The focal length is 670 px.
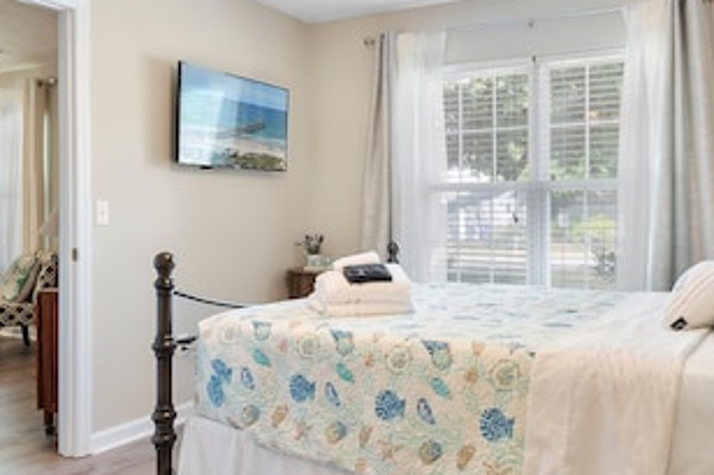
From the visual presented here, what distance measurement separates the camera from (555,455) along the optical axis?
166 centimetres

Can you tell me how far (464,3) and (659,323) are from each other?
2.86 m

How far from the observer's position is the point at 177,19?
12.7 ft

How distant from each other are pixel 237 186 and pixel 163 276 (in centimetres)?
197

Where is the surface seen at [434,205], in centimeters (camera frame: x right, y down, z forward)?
(53, -22, 446)

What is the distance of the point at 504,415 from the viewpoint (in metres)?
1.75

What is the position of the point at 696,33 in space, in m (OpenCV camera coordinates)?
(1.84, -1.10, 3.50)

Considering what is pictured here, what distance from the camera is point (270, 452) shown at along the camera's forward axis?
7.30 ft

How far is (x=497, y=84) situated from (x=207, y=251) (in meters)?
2.09

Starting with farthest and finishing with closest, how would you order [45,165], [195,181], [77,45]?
[45,165]
[195,181]
[77,45]

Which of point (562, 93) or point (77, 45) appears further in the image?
point (562, 93)

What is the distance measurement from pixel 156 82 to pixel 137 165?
48 cm

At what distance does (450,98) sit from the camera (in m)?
4.43

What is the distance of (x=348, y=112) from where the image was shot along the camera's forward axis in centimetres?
481

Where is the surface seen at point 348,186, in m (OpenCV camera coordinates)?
(-0.04, -0.36, 4.81)

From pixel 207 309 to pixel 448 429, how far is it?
2513 mm

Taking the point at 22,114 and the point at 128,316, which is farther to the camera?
the point at 22,114

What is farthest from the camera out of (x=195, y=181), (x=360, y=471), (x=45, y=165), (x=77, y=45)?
(x=45, y=165)

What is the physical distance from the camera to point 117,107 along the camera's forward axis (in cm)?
355

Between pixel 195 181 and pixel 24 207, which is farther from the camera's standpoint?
pixel 24 207

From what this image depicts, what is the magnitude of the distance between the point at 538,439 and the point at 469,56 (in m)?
3.15

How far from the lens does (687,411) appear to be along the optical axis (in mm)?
1493

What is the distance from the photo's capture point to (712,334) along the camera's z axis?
1907 millimetres
